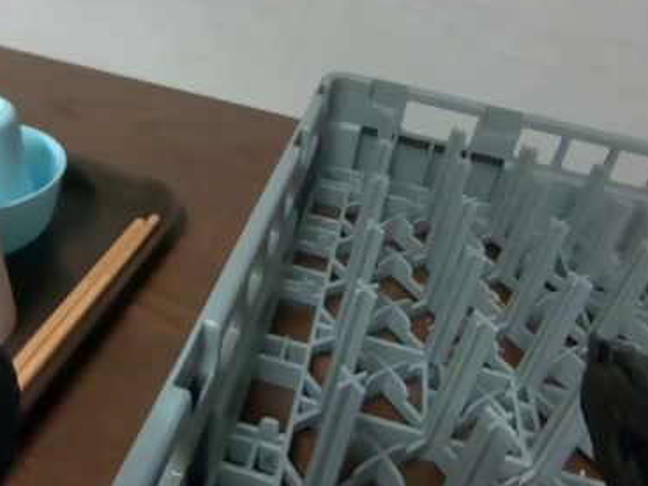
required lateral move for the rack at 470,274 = right
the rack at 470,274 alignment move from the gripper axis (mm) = right by 100, down by 107
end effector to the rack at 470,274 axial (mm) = 197
